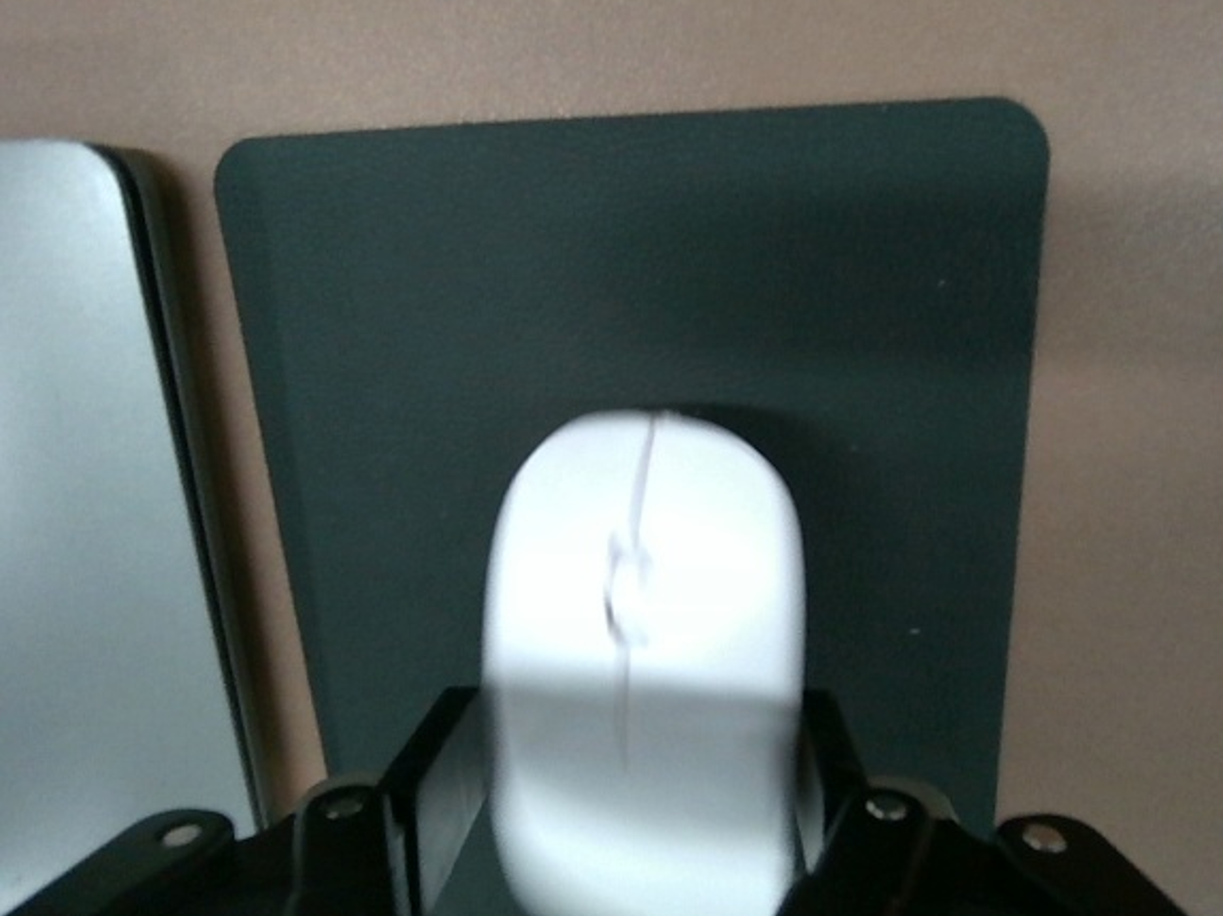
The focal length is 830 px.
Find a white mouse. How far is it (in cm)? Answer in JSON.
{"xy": [646, 569], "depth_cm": 14.0}
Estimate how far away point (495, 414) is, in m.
0.173
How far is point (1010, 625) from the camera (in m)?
0.175
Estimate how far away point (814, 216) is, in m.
0.155
